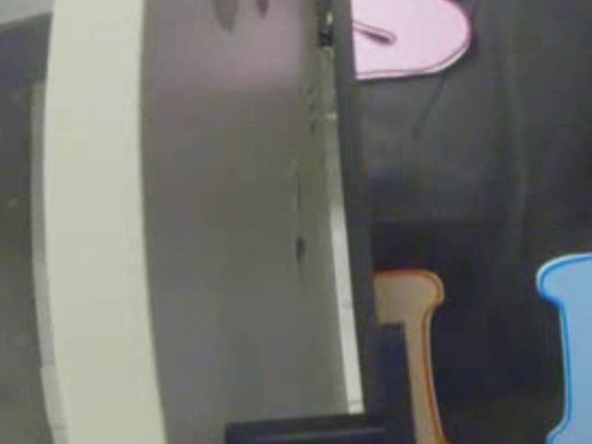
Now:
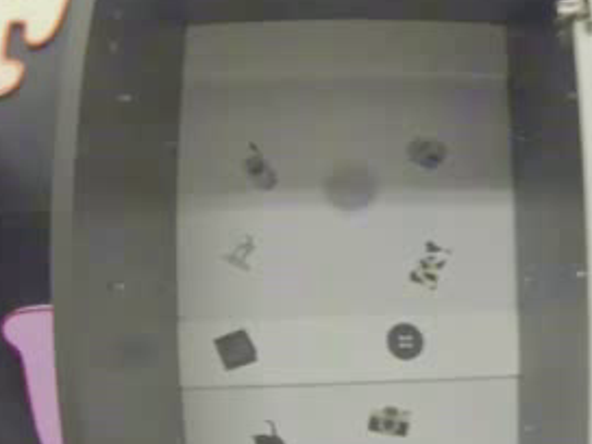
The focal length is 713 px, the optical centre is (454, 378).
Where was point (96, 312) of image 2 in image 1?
out of view
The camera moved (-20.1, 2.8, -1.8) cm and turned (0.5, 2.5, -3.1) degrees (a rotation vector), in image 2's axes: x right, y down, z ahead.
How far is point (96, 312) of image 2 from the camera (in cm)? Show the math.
In image 1: out of view, so can't triangulate
Estimated depth ≈ 42.6 cm
